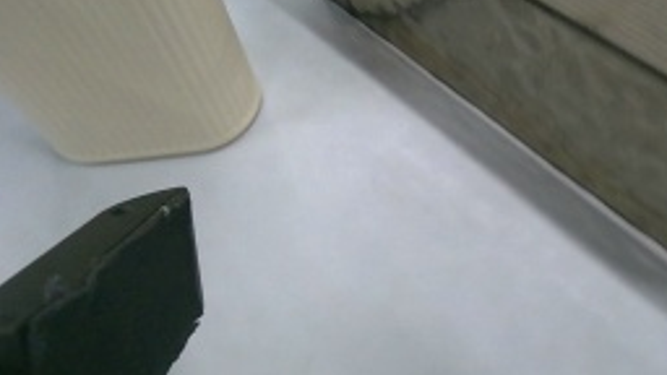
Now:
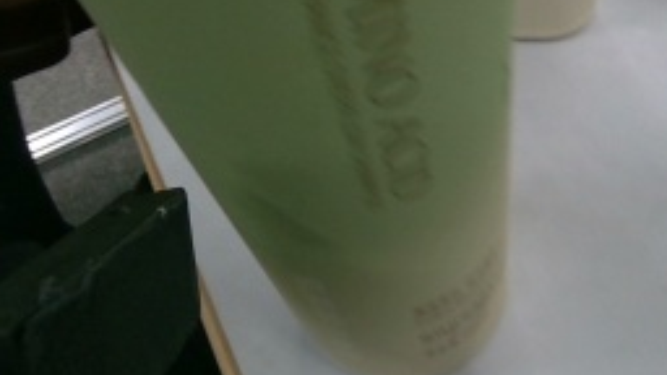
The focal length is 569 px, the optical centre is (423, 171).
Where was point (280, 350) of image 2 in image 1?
out of view
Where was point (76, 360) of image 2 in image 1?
on the gripper
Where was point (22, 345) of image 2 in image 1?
on the gripper
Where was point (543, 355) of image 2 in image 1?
out of view
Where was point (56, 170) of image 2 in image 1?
out of view
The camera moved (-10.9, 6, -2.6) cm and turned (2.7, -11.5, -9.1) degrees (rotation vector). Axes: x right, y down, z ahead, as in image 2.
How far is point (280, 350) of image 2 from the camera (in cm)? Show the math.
Same point in image 1: out of view, so can't triangulate
Depth: about 21.1 cm
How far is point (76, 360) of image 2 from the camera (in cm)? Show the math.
Same point in image 1: it moves with the camera, so can't triangulate
Depth: about 6.1 cm
